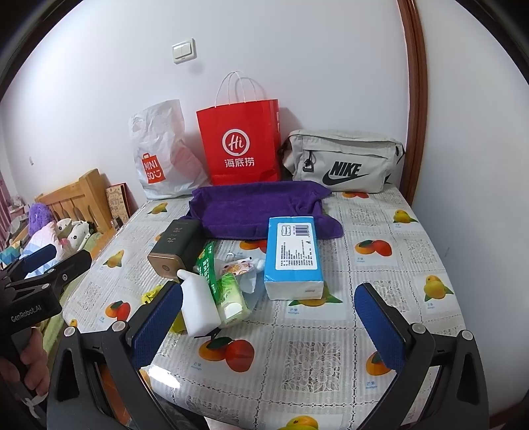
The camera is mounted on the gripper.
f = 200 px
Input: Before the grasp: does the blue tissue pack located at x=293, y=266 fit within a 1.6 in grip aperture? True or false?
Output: false
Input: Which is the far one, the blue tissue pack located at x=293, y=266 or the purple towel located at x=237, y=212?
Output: the purple towel
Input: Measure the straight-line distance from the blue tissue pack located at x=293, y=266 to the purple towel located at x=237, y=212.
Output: around 27.5 cm
